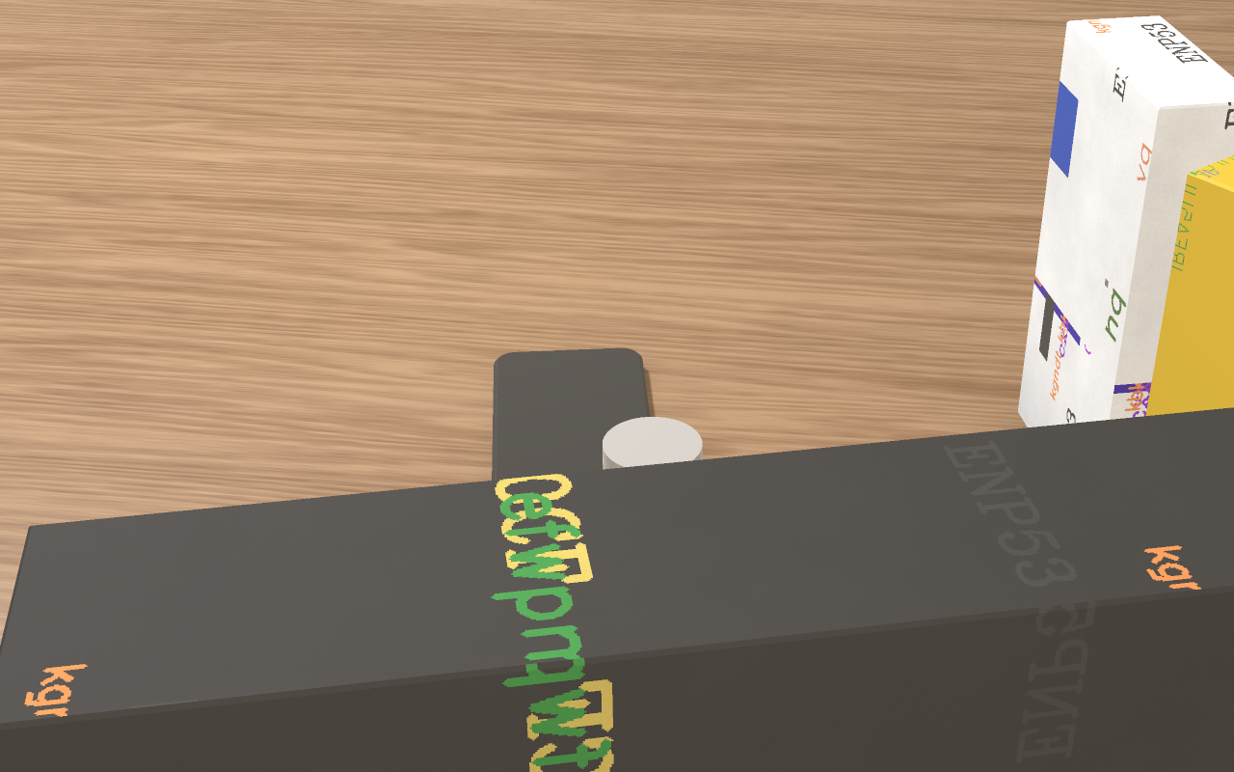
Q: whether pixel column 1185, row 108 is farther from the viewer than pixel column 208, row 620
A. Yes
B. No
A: A.
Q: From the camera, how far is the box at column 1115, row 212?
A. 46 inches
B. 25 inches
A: B.
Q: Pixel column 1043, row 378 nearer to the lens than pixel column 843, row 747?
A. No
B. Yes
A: A.
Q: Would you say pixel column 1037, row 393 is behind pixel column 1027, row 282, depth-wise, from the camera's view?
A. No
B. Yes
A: A.
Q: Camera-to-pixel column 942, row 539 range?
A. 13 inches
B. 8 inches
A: A.
